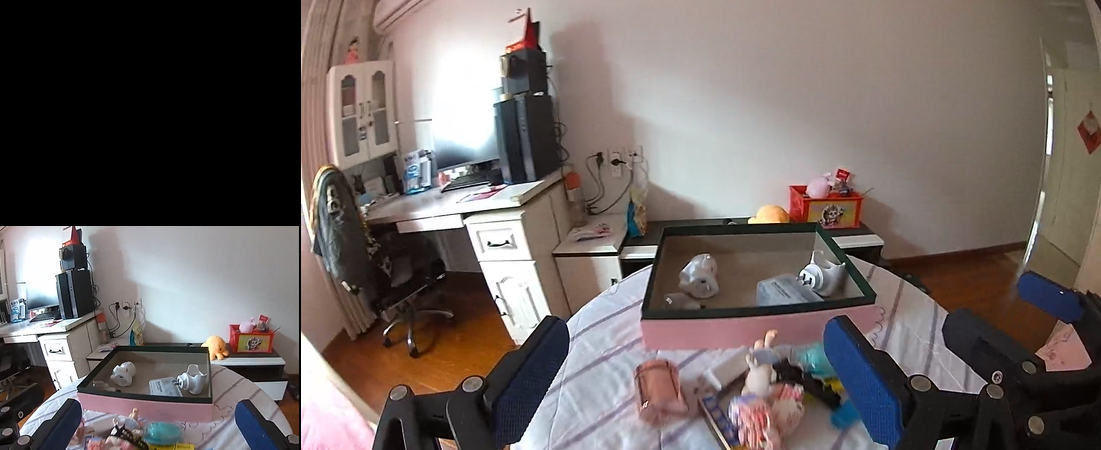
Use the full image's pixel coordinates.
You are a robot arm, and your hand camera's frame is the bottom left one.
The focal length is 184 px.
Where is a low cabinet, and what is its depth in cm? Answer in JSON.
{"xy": [253, 361], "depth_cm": 115.5}
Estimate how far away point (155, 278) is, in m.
1.42
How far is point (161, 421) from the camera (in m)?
0.34
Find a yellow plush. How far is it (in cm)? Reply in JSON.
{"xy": [216, 348], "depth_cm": 122.9}
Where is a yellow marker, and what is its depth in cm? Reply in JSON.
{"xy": [175, 448], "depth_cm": 26.4}
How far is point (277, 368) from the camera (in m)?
1.12
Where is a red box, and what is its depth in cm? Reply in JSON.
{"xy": [251, 340], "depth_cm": 123.6}
